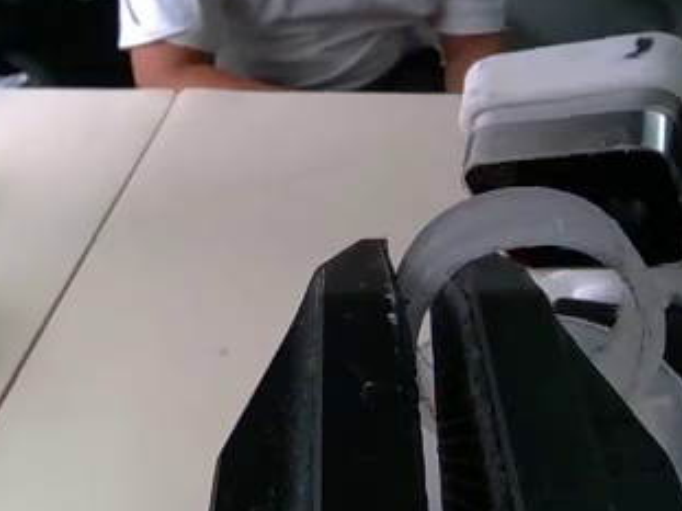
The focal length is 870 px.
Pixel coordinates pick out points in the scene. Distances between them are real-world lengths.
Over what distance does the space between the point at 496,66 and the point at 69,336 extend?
0.348 m

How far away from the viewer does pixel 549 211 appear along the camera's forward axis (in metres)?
0.100

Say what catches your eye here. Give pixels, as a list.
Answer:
- plunger (533, 268)

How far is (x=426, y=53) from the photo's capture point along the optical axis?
45.71 inches

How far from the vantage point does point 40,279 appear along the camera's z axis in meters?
0.500

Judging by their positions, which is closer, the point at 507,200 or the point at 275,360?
the point at 275,360

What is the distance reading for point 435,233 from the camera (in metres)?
0.098

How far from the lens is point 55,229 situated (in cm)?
54.7

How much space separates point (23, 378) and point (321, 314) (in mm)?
390

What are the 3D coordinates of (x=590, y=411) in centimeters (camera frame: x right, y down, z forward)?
(2.0, 1.2, 7.0)

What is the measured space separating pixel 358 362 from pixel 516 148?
0.098 meters

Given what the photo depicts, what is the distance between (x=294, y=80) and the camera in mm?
1087

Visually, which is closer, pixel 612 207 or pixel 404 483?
pixel 404 483

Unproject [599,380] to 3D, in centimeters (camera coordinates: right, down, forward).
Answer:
(2.2, 1.0, 7.3)

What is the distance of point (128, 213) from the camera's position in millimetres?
564

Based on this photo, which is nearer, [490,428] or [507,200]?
[490,428]

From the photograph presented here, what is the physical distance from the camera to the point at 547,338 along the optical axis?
7.6cm

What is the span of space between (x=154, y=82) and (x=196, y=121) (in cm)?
26.7
